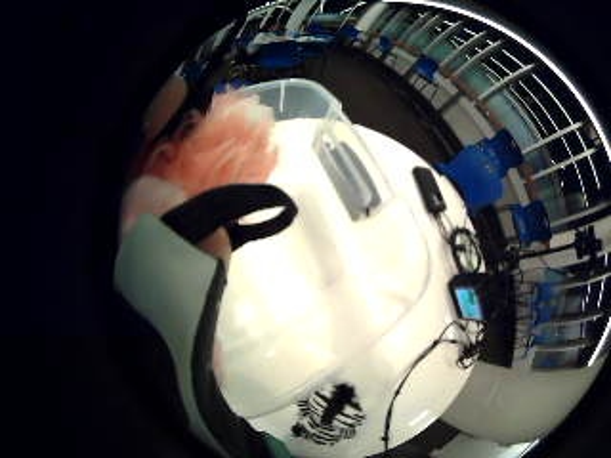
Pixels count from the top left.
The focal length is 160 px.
Is it the point at (480, 279) or the point at (455, 229) that's farther from the camera?
the point at (455, 229)

Give me the depth of the point at (400, 165).
41.4 cm

How far into the scene is the point at (449, 197), counting from the camera?
48.1 cm

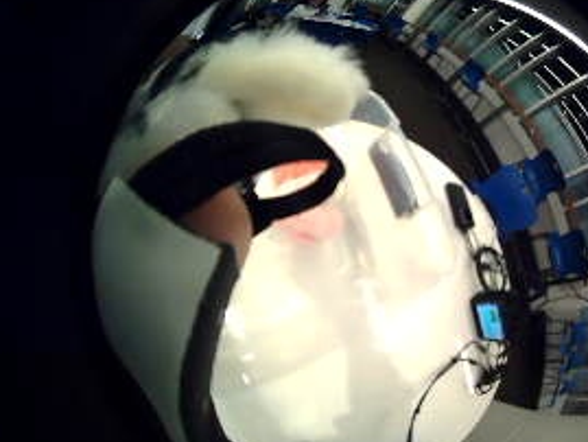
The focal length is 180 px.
Give me the depth of the point at (370, 351).
24.6 cm

How far into the scene is the point at (342, 388), counting from the camera?
22.0 cm

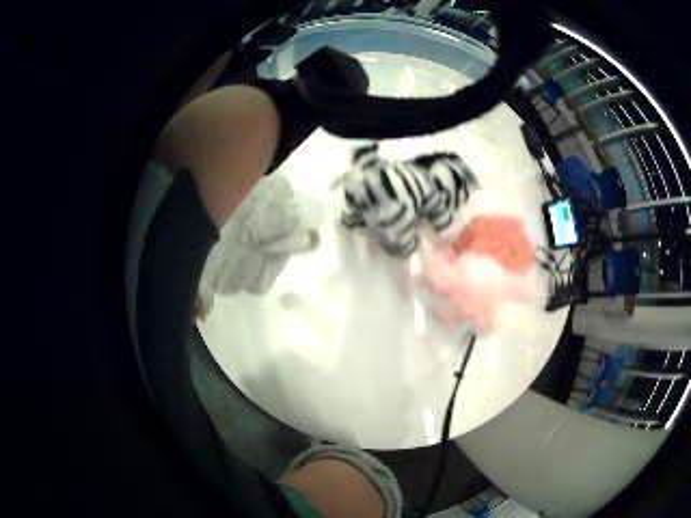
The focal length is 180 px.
Give me the depth of the point at (508, 184).
33.5 cm

How far into the scene is the point at (545, 357), counting from the camera?
32.0 cm

